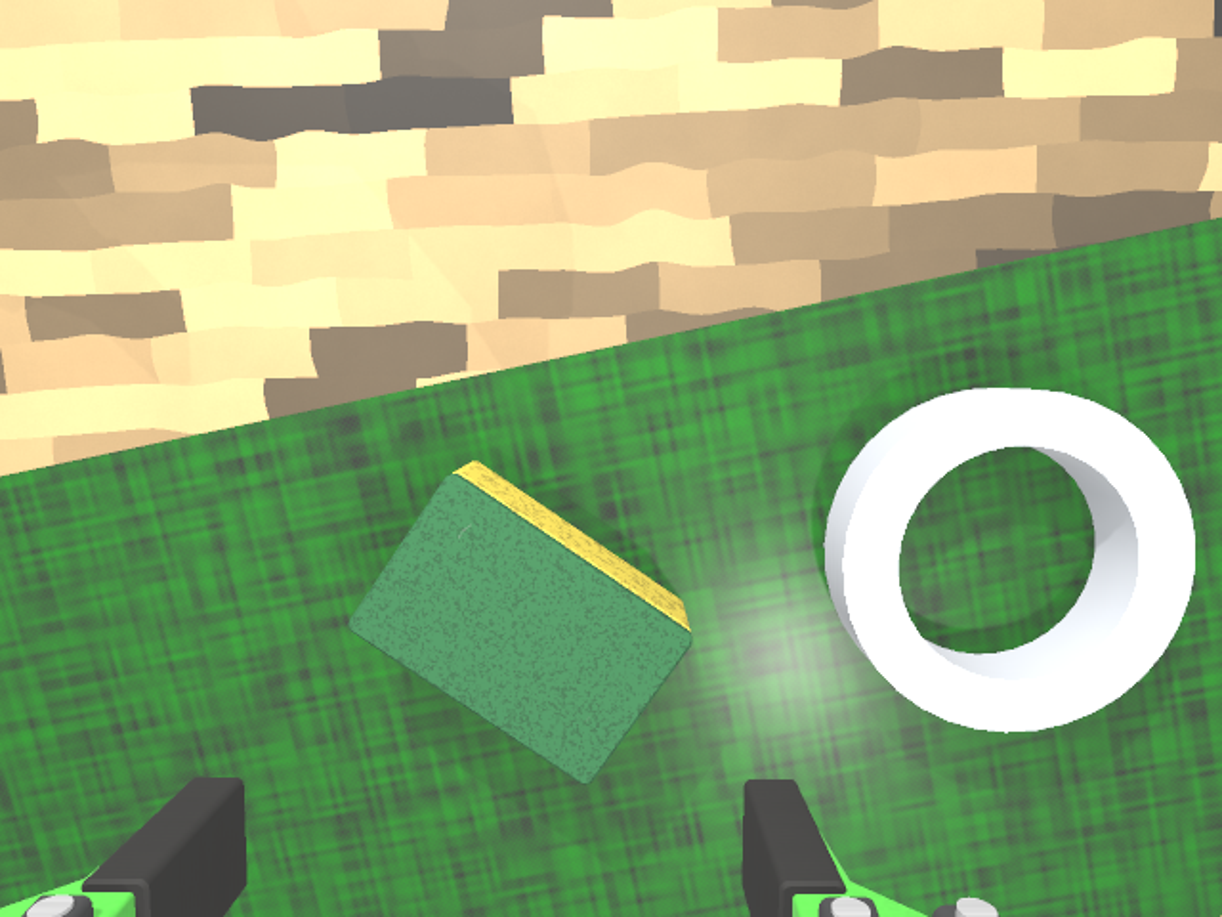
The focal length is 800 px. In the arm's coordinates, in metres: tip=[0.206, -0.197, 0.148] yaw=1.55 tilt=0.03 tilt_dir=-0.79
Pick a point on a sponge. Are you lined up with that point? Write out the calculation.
Sponge: at (526, 621)
Spot straight below the gripper: (553, 622)
Offset right in the picture ≈ -0.008 m
Offset up in the picture ≈ 0.000 m
Picture right, in the arm's axes = (cos(yaw), sin(yaw)) = (cos(1.55), sin(1.55)) = (0.021, 1.000)
Picture up, in the arm's axes = (-sin(yaw), cos(yaw)) = (-1.000, 0.021)
Move = offset right × picture right + offset up × picture up = -0.008 × (0.021, 1.000) + 0.000 × (-1.000, 0.021) = (0.000, -0.008) m
Goal = tip + move = (0.206, -0.197) + (0.000, -0.008) = (0.206, -0.205) m
Distance to move = √(0.000² + (-0.008)²) = 0.008 m
Lined up (within 0.02 m)? 0.008 < 0.02, so yes
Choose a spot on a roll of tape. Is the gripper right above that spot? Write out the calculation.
Roll of tape: at (1110, 602)
Spot straight below the gripper: (553, 622)
Offset right in the picture ≈ 0.182 m
Offset up in the picture ≈ 0.000 m
Picture right, in the arm's axes = (cos(yaw), sin(yaw)) = (cos(1.55), sin(1.55)) = (0.021, 1.000)
Picture up, in the arm's axes = (-sin(yaw), cos(yaw)) = (-1.000, 0.021)
Move = offset right × picture right + offset up × picture up = 0.182 × (0.021, 1.000) + 0.000 × (-1.000, 0.021) = (0.004, 0.182) m
Goal = tip + move = (0.206, -0.197) + (0.004, 0.182) = (0.210, -0.015) m
Distance to move = √(0.004² + 0.182²) = 0.182 m
Lined up (within 0.02 m)? 0.182 ≥ 0.02, so no
